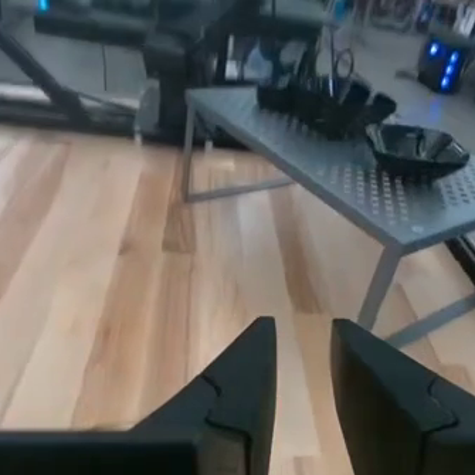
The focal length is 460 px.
**Question:** How do I get my jaws over to the single dish at (416, 149)? Need all three directions.
**Answer:** Estimate: 0.124 m right, 0.006 m up and 0.312 m forward.

